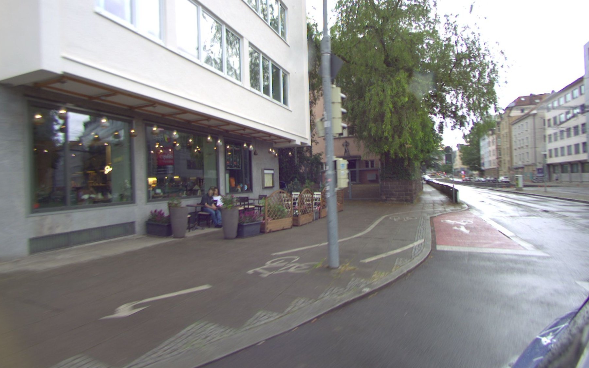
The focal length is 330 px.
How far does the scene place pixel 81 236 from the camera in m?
7.10

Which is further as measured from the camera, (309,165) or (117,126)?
(309,165)

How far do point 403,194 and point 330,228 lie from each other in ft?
37.0

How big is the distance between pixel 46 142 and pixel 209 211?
785 centimetres

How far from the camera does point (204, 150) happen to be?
12.2 meters

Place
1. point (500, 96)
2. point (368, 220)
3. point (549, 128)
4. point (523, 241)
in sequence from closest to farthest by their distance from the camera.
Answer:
point (523, 241)
point (368, 220)
point (500, 96)
point (549, 128)

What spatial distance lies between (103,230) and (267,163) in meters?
9.18

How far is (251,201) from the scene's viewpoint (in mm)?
14292

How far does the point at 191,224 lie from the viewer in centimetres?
1048

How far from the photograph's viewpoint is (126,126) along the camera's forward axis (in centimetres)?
846

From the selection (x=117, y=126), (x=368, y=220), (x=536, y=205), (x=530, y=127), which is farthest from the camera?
(x=530, y=127)

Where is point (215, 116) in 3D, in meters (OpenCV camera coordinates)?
(-2.45, -2.00, 9.93)

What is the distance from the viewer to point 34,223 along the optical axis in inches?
242

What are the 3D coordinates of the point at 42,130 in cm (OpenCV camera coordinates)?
(-781, -158, 983)

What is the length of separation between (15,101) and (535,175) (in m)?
88.2

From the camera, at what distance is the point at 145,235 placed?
27.9ft

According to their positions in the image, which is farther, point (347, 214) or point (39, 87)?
point (347, 214)

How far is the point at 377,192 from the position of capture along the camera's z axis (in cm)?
2531

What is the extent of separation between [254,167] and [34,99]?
9.19 metres

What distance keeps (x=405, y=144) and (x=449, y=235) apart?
949 cm

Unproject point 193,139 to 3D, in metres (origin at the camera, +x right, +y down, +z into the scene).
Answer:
(-3.82, -1.61, 12.18)

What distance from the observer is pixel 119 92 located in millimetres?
6785

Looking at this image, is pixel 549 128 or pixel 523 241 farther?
pixel 549 128
